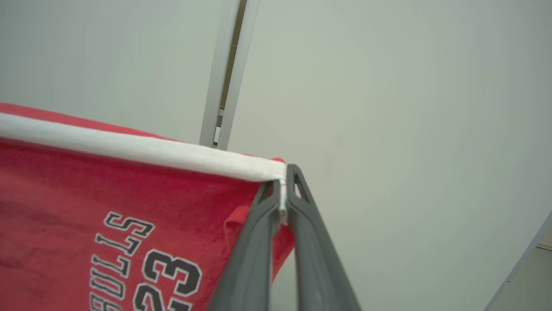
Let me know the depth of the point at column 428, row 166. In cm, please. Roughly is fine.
Around 61 cm.

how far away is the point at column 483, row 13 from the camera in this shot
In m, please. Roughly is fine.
Approximately 0.50 m.

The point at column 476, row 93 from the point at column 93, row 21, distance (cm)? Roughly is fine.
That's roughly 104 cm.

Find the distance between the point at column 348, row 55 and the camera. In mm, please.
Roughly 544 mm from the viewpoint.

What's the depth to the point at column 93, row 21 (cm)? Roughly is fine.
That's 54 cm.

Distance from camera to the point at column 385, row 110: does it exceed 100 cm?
no

